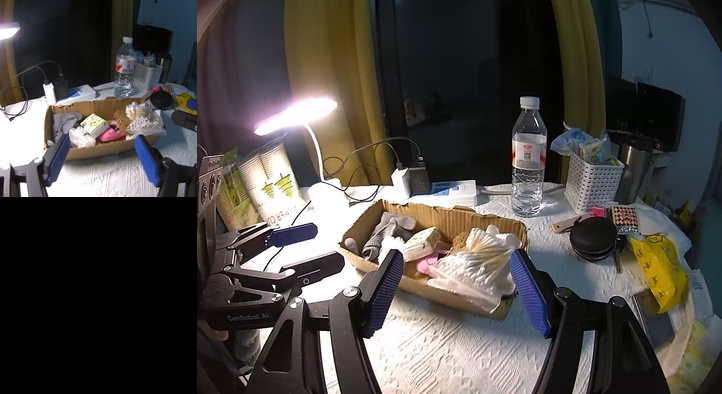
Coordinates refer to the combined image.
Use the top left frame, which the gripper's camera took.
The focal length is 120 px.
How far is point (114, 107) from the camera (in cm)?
32.5
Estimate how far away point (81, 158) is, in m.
0.234
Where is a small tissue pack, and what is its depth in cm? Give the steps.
Location: (95, 124)
Opposite edges: (87, 132), (102, 118)
Apparent size = √((102 − 87)² + (132 − 118)²) = 21 px
Physical size ≈ 4.7 cm
Depth = focal length × physical size ÷ apparent size = 120 × 4.7 ÷ 21 = 26.9 cm
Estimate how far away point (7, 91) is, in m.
0.420
